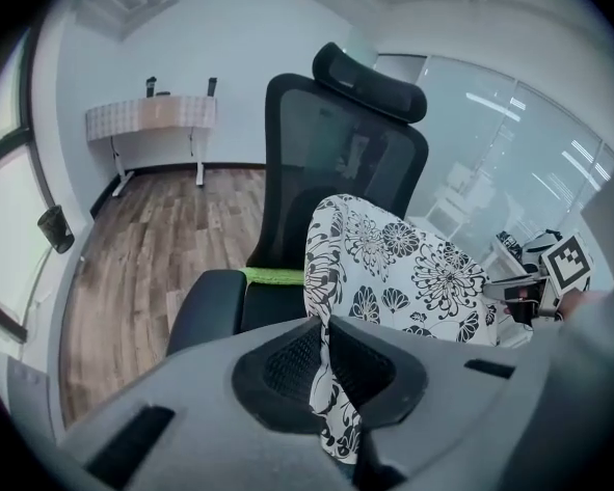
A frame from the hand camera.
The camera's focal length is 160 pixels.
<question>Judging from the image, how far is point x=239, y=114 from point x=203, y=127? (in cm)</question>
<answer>63.1</answer>
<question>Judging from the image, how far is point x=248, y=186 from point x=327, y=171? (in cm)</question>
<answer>157.1</answer>
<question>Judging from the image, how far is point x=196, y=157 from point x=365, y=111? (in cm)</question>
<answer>196.4</answer>
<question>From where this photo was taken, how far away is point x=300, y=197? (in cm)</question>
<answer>37.6</answer>
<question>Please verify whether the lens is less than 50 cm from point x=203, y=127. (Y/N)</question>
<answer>N</answer>
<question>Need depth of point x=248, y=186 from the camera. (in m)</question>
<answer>1.676</answer>
